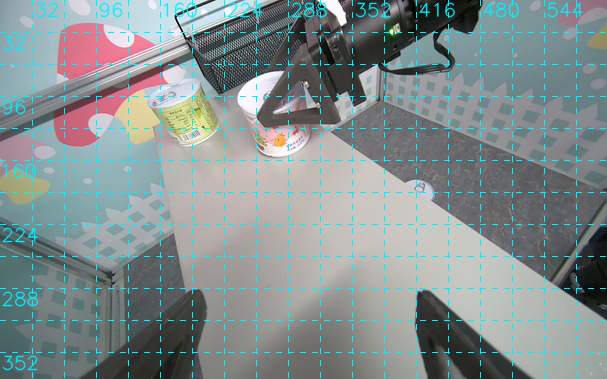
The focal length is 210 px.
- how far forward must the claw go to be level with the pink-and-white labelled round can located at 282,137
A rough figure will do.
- about 0.18 metres
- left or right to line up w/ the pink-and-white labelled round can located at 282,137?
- left
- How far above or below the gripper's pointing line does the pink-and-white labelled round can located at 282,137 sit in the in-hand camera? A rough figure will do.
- 0.02 metres up
